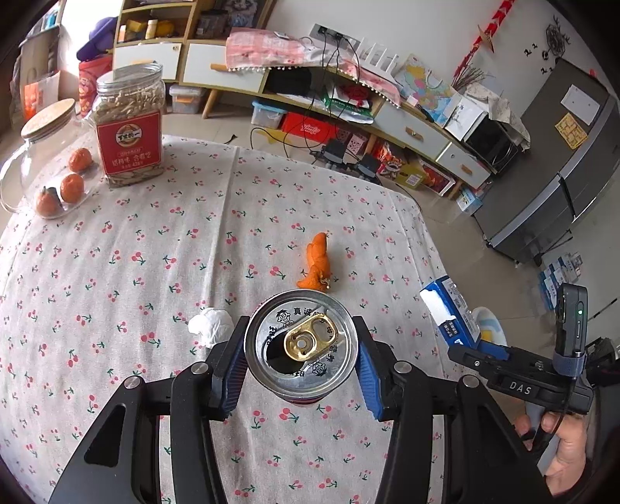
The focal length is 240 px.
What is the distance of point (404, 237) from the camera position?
0.38m

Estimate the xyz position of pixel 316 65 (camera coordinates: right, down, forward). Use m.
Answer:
(0.055, -0.826, 0.746)

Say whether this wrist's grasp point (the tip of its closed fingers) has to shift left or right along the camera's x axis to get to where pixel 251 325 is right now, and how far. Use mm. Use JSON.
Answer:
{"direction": "left", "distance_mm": 22}

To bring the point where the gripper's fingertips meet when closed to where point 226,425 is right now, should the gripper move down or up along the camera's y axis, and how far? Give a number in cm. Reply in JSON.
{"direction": "down", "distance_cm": 10.2}

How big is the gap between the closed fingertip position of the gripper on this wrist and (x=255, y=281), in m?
0.13

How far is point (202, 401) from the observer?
0.200 feet

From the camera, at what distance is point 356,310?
0.27 metres

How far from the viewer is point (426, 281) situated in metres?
0.35

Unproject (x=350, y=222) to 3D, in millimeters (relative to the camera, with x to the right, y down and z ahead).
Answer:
(72, -60, 351)

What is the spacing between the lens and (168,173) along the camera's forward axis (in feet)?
0.91

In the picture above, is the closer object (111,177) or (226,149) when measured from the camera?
(111,177)

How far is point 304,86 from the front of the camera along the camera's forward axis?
886 millimetres

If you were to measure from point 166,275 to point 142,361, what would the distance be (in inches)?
3.48

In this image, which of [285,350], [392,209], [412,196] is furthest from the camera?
[412,196]

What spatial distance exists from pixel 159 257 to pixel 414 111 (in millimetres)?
1253

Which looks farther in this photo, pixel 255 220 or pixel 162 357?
pixel 255 220

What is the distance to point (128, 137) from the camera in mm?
190

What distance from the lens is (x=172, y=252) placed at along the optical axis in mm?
223

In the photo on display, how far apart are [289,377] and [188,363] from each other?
0.13 m

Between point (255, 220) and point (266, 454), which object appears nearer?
point (266, 454)

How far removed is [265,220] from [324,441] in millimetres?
261

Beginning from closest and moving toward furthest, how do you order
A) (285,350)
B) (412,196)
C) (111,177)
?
1. (285,350)
2. (111,177)
3. (412,196)

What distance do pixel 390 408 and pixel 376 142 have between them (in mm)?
1333

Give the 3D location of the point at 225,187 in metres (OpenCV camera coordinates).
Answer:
(-0.104, -0.099, 0.295)

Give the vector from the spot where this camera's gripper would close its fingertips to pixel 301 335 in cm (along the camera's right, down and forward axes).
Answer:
(0.0, -0.3, -3.3)

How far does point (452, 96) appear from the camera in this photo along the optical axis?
0.94 meters

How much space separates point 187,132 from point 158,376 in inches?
41.41
